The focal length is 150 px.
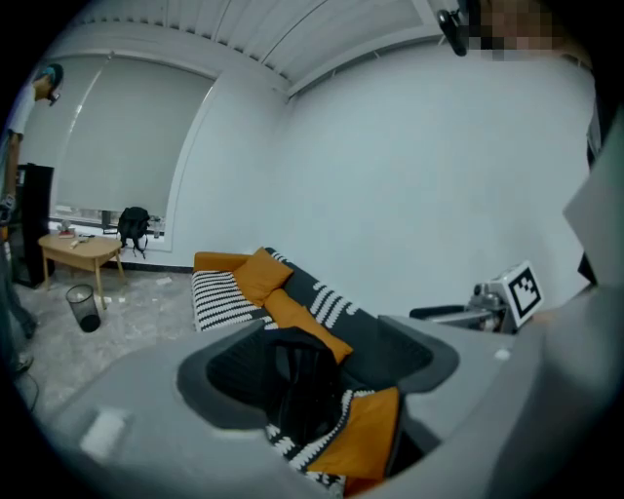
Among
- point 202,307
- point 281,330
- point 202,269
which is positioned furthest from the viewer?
point 202,269

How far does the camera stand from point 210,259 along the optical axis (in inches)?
41.70

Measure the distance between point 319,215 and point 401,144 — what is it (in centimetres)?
67.3

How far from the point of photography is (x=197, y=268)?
101.0 centimetres

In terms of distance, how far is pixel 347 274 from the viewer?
817mm

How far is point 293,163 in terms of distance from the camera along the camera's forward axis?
4.302ft

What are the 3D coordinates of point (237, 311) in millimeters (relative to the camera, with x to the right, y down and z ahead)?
(-472, 371, 780)

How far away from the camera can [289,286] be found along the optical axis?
1.002m

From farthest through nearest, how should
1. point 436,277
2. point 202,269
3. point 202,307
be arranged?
point 202,269, point 202,307, point 436,277

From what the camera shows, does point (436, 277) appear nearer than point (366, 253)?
Yes

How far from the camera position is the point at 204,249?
5.110ft

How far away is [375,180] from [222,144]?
67.68 inches

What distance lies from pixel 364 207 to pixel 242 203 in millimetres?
1528

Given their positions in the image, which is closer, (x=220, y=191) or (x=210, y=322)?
(x=210, y=322)

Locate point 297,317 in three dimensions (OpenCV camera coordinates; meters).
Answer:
(-0.105, 0.378, 0.774)

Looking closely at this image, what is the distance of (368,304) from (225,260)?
1.146m

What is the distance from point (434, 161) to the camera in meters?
0.534

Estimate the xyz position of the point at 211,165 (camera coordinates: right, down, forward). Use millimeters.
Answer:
(-1187, -948, 1320)

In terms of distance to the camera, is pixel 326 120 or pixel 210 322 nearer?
pixel 210 322

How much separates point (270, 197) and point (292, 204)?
0.464m

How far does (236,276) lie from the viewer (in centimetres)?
112.3

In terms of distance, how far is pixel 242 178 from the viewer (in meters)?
1.589

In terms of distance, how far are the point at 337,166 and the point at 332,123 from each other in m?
0.484
